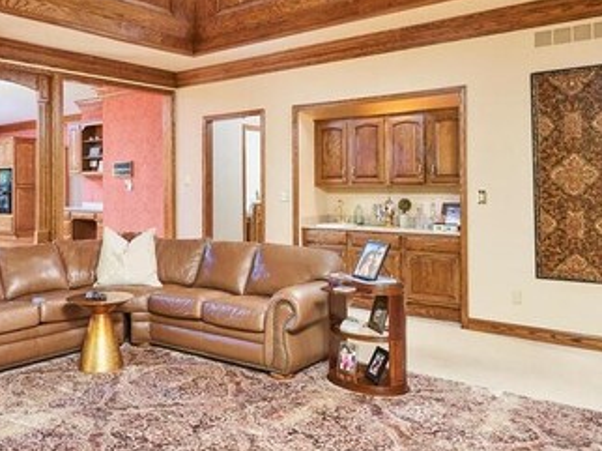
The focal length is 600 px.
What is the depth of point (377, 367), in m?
3.85
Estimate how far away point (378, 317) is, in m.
3.93
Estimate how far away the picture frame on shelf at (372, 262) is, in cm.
415.4
